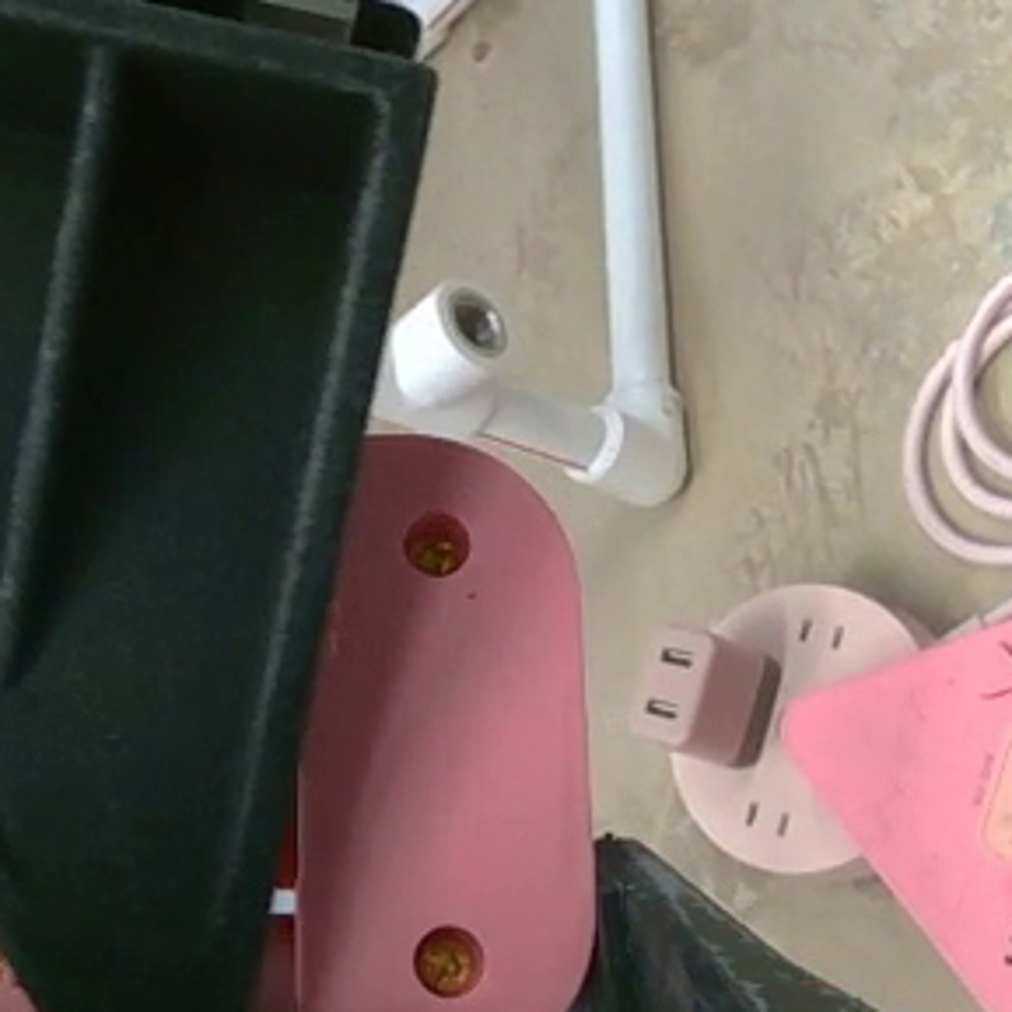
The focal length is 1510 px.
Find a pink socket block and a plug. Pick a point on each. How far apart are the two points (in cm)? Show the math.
Pink socket block: pixel (950, 723), depth: about 44.8 cm
Plug: pixel (712, 684), depth: about 49.8 cm
Offset across the image: about 6.0 cm
Depth offset = 49.8 - 44.8 = 5.0 cm
Distance = sqrt(offset across the image^2 + depth offset^2) = sqrt(6.0^2 + 5.0^2) = 7.8 cm
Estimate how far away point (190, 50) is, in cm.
10.2
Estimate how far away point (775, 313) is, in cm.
61.9
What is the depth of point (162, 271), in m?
0.11
